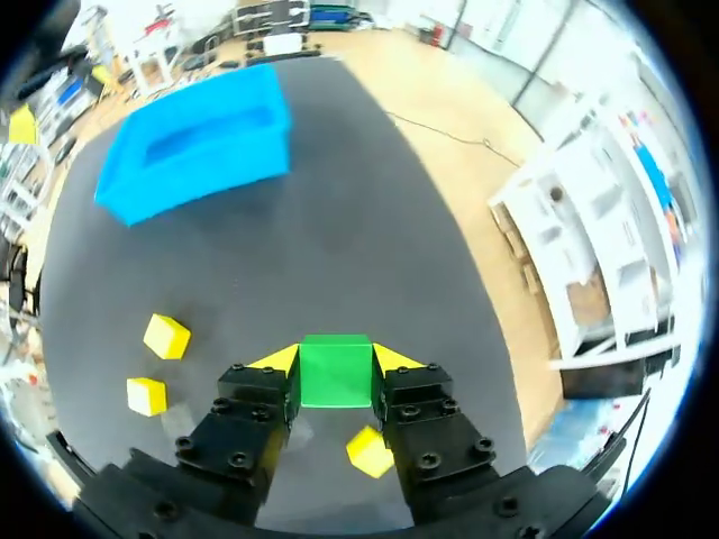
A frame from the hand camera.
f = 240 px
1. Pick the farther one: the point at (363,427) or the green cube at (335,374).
the point at (363,427)
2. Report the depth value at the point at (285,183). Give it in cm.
about 24.5 centimetres
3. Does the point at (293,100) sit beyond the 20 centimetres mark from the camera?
yes
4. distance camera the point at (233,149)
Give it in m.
about 0.186 metres
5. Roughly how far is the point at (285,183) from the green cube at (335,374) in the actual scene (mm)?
about 206 millimetres
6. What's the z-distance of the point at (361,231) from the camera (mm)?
about 233 millimetres
